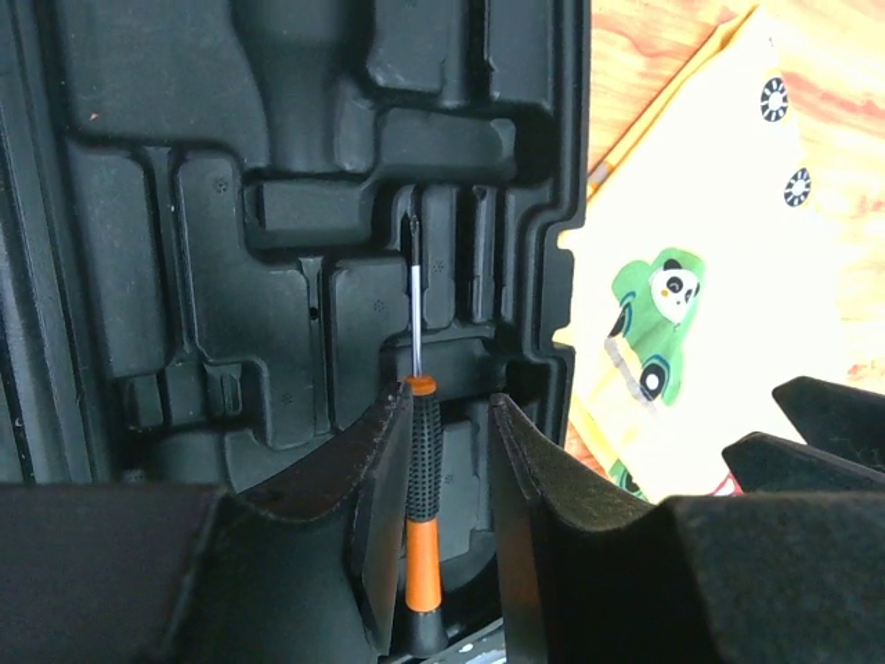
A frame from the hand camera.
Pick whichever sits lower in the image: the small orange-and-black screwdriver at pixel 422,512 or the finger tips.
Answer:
the small orange-and-black screwdriver at pixel 422,512
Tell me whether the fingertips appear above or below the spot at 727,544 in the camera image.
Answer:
above
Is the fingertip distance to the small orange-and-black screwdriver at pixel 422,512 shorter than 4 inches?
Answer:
yes
